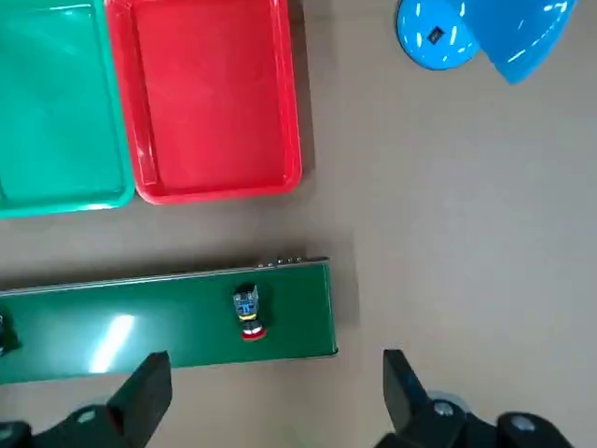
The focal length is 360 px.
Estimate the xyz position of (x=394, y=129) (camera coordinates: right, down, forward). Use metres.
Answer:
(0.151, -0.154, 0.576)

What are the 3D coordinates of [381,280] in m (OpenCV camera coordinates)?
(0.140, 0.094, 0.622)

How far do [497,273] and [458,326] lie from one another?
0.12 meters

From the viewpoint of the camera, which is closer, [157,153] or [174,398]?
[157,153]

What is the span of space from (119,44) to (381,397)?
2.398ft

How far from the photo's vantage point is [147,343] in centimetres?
57.3

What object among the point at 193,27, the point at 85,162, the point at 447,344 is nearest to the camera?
the point at 193,27

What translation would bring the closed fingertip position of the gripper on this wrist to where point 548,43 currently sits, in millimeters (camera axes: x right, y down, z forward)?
(199, -195, 119)

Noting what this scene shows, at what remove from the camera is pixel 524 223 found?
1.976ft

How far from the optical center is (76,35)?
1.805 feet

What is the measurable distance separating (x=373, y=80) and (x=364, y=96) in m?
0.03

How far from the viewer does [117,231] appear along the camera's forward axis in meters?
0.61

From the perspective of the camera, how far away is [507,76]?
27.8 centimetres

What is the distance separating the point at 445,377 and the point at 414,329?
0.374 ft

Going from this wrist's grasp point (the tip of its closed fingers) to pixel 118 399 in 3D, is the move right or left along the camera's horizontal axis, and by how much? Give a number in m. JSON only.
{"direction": "left", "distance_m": 0.045}

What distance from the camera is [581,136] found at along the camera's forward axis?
0.58 metres

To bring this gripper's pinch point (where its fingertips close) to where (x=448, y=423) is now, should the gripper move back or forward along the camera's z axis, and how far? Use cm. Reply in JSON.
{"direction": "back", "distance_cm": 6.7}

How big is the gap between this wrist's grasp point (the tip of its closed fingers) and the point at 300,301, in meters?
0.41

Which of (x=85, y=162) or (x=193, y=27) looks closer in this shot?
(x=193, y=27)

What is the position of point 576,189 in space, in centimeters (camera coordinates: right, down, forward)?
(45.6, -5.9, 59.2)

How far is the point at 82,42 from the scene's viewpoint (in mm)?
552

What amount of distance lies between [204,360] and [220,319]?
76 mm

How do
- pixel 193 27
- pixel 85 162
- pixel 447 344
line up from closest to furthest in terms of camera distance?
pixel 193 27, pixel 85 162, pixel 447 344

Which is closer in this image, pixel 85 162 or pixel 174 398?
pixel 85 162

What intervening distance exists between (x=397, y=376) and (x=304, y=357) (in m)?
0.49

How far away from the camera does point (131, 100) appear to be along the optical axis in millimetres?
547

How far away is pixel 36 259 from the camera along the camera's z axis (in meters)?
0.62
